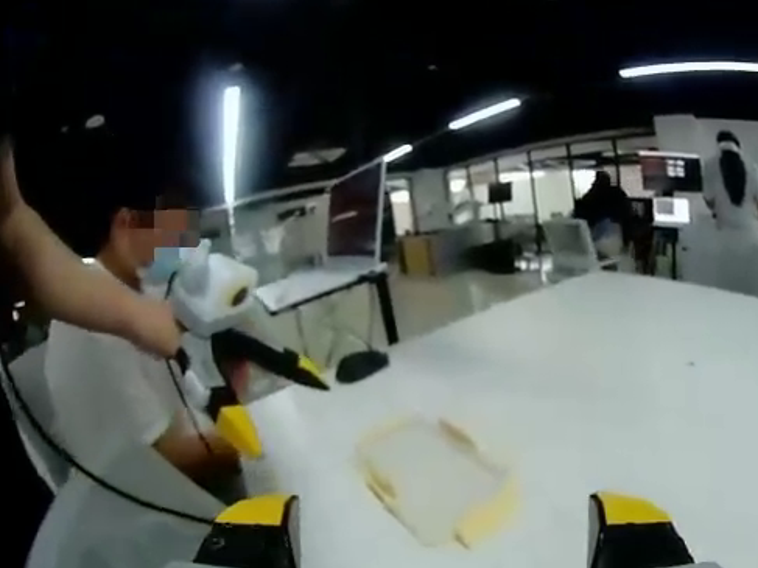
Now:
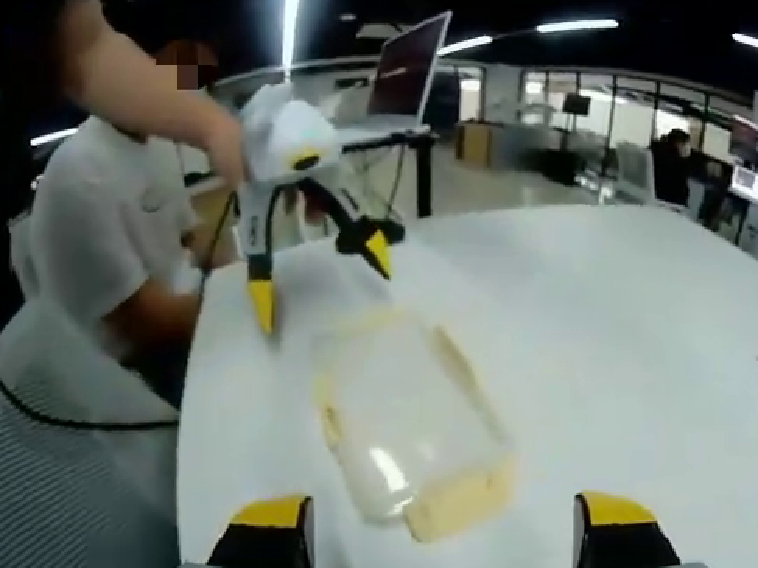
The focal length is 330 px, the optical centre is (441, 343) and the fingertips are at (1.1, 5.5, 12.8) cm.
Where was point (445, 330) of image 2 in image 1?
[446, 420]
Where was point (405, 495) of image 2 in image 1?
[447, 526]
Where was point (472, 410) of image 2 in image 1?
[478, 464]
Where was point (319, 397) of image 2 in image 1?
[367, 480]
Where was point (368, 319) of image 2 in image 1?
[383, 428]
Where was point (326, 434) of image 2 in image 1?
[382, 503]
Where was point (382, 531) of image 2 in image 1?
[437, 549]
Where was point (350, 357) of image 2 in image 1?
[381, 453]
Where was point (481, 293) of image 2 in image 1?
[463, 390]
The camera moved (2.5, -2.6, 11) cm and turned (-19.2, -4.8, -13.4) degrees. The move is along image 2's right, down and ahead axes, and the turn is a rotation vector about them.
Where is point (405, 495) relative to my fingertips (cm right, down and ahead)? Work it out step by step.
In image 1: (447, 526)
Lens distortion: too large to triangulate
Estimated depth ≈ 17.9 cm
Right of the camera ≈ -2.1 cm
Down from the camera ≈ 8.9 cm
Offset = (right, down, depth) - fingertips = (-2.1, 8.9, 17.9) - (1.1, 5.5, 12.8) = (-3.2, 3.4, 5.1) cm
Would closing now pinch that exact spot? no
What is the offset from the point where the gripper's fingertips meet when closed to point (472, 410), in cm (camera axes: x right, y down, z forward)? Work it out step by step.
In image 1: (478, 464)
Lens distortion: too large to triangulate
Estimated depth ≈ 23.1 cm
Right of the camera = (x - centre x) × depth / focal length = (472 - 441) × 23.1 / 330 = 2.2 cm
Down from the camera = (y - centre y) × depth / focal length = (410 - 343) × 23.1 / 330 = 4.7 cm
Offset = (right, down, depth) - fingertips = (2.2, 4.7, 23.1) - (1.1, 5.5, 12.8) = (1.1, -0.8, 10.3) cm
Would closing now pinch that exact spot? no
